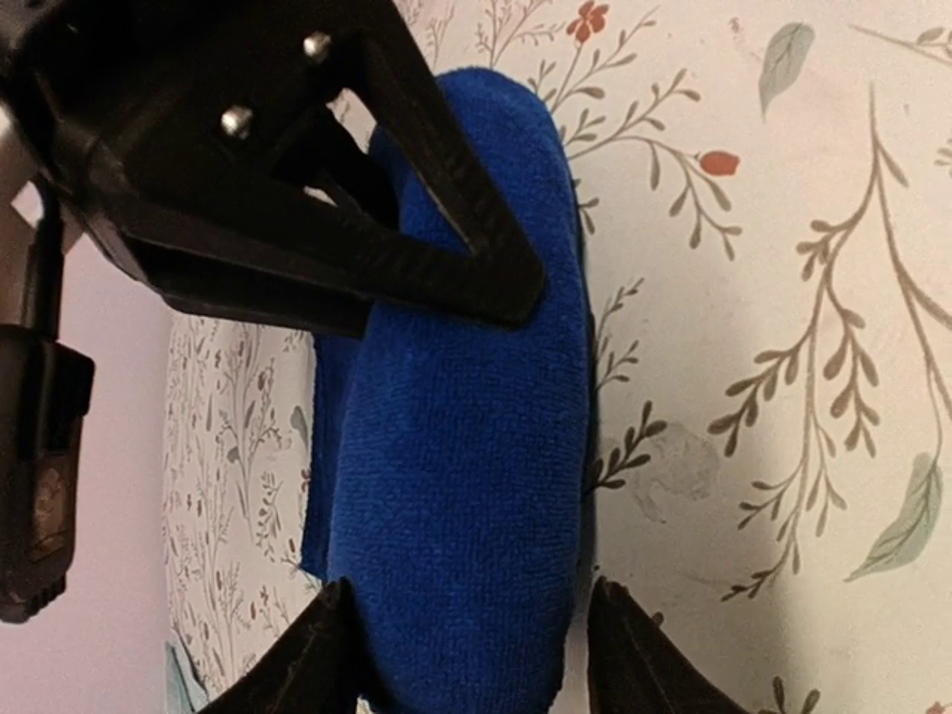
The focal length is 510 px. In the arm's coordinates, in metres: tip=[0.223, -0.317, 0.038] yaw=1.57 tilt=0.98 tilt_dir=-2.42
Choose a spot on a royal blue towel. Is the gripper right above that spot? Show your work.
Royal blue towel: pixel (451, 424)
Where the gripper would land: (473, 606)
Error right in the picture ≈ 0.005 m (measured parallel to the ground, though from here the point appears left of the landing spot)
Error up in the picture ≈ 0.037 m
Picture right, in the arm's axes = (cos(yaw), sin(yaw)) = (cos(1.57), sin(1.57)) = (0.001, 1.000)
Picture up, in the arm's axes = (-sin(yaw), cos(yaw)) = (-1.000, 0.001)
Move = error right × picture right + error up × picture up = 0.005 × (0.001, 1.000) + 0.037 × (-1.000, 0.001) = (-0.037, 0.005) m
Target = tip + move = (0.223, -0.317) + (-0.037, 0.005) = (0.186, -0.312) m
Length of the move = √((-0.037)² + 0.005²) = 0.037 m
Lined up (within 0.02 m)? 0.037 ≥ 0.02, so no
